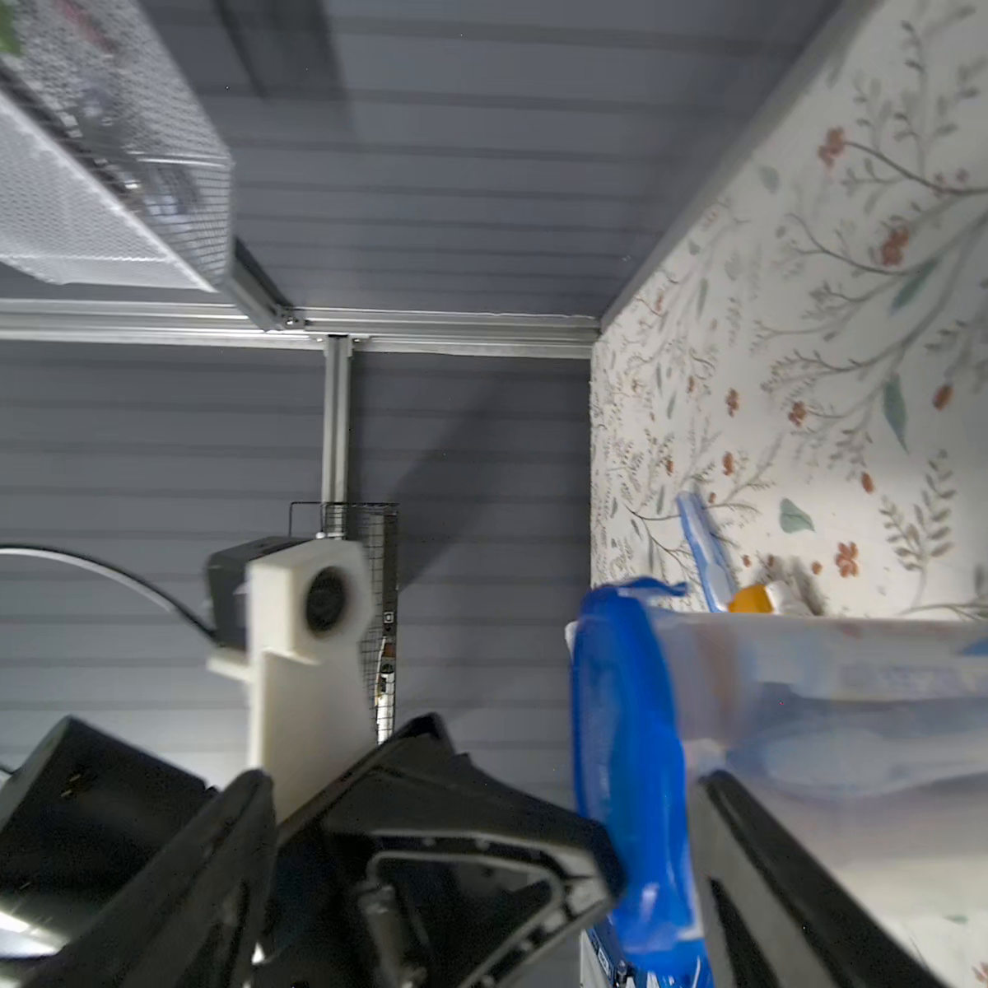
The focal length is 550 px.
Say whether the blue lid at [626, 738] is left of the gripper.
no
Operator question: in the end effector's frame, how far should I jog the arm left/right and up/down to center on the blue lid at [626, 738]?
right: 3.2 cm and down: 2.3 cm
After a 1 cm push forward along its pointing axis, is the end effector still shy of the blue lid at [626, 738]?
yes
